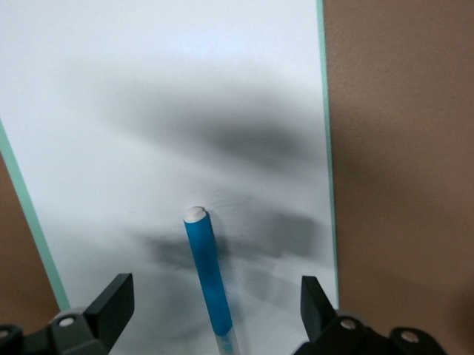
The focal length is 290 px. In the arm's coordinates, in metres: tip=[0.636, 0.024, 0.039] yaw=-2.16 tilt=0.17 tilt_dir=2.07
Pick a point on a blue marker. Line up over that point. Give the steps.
Blue marker: pixel (198, 225)
Where the gripper would land: (227, 247)
Error right in the image: about -0.017 m
Error up in the image: about 0.022 m
Image right, in the arm's axes = (cos(yaw), sin(yaw)) = (cos(-2.16), sin(-2.16)) = (-0.556, -0.831)
Image up, in the arm's axes = (-sin(yaw), cos(yaw)) = (0.831, -0.556)
Move = error right * image right + error up * image up = -0.017 * (-0.556, -0.831) + 0.022 * (0.831, -0.556) = (0.028, 0.002) m
New position = tip + move = (0.636, 0.024) + (0.028, 0.002) = (0.664, 0.026) m
Length of the move = sqrt(0.028^2 + 0.002^2) = 0.028 m
Lined up before the move (within 0.02 m)? 0.028 >= 0.02, so no
